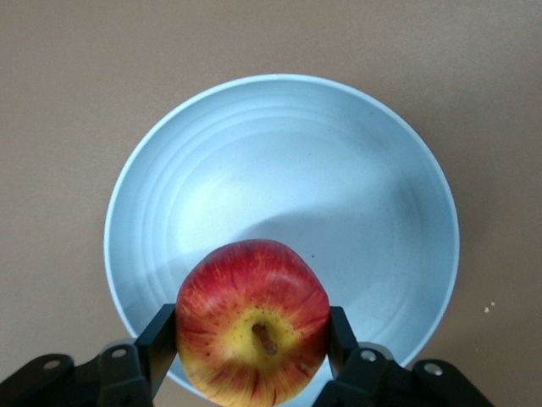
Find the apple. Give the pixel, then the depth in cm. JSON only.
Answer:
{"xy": [252, 321], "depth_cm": 13.1}

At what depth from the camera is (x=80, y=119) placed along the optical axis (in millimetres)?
197

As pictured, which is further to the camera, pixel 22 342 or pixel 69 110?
pixel 22 342

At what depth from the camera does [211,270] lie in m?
0.136

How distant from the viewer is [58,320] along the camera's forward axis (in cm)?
22.1

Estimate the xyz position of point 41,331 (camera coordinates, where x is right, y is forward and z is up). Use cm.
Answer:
(-15.9, 22.3, -8.5)

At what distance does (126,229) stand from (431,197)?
175mm

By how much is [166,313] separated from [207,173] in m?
0.086

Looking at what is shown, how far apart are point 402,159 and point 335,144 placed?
0.038m

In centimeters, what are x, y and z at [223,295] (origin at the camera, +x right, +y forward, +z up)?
(-2.0, 13.0, -3.5)

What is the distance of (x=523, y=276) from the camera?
21.4 cm

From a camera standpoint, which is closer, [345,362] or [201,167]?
[345,362]

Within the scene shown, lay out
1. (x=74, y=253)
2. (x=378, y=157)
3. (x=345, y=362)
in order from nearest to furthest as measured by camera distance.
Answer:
(x=345, y=362) < (x=378, y=157) < (x=74, y=253)

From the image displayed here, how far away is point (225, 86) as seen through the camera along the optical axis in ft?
0.550

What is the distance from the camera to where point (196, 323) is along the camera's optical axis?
0.429ft

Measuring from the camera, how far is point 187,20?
0.612 feet

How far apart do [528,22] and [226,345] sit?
235 millimetres

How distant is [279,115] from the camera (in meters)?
0.185
